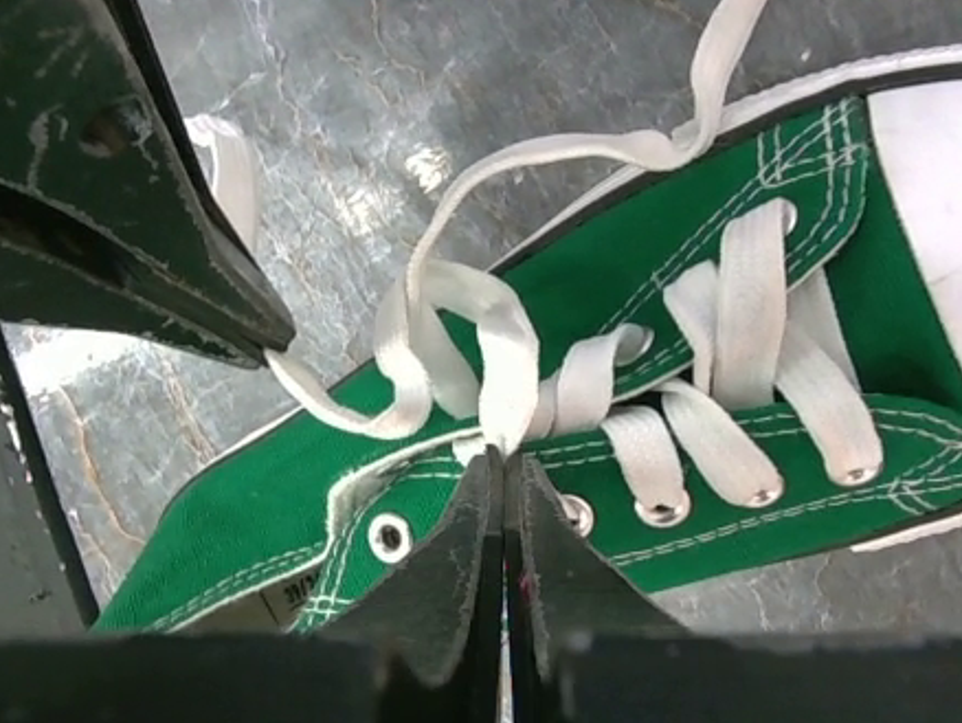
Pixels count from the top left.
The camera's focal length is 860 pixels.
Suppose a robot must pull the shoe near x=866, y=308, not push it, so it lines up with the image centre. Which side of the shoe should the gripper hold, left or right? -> left
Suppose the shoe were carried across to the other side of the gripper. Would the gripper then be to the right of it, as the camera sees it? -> yes
